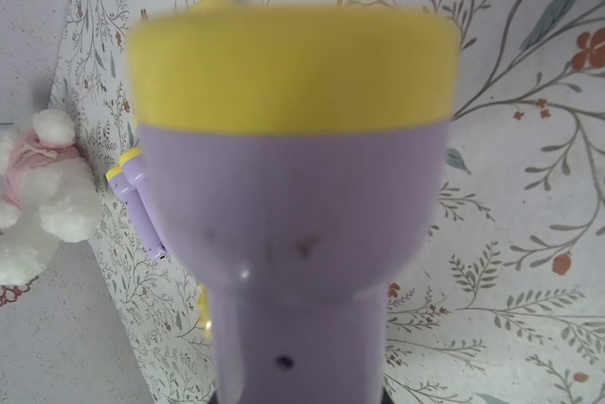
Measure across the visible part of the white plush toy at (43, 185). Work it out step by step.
Real size: about 25.1 cm
Edges: (28, 281), (55, 110)
Apparent size = sqrt((55 - 28)^2 + (281 - 110)^2) = 173 px
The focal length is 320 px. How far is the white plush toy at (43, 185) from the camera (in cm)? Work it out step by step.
Distance from the camera = focal length * real size / apparent size = 320 * 25.1 / 173 = 46.4 cm
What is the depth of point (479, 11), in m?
0.16
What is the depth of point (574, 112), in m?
0.15
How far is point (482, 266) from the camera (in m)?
0.19
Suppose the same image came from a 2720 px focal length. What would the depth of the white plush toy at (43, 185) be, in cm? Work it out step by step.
Distance from the camera = focal length * real size / apparent size = 2720 * 25.1 / 173 = 394.6 cm
